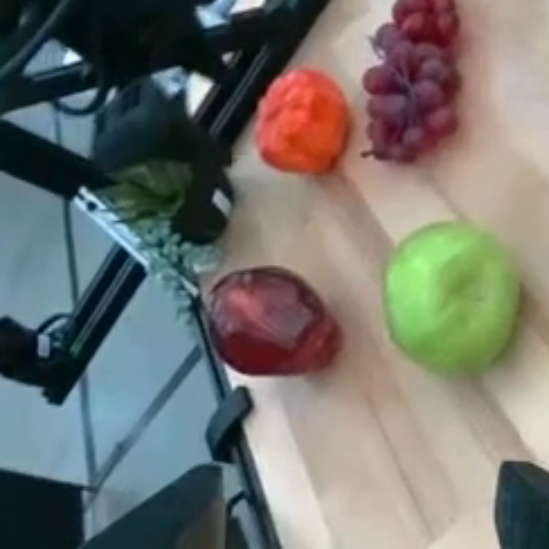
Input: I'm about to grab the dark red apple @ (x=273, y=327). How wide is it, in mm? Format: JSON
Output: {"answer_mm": 84}
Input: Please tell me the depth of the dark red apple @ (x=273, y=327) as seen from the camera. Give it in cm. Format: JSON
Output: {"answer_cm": 46.6}
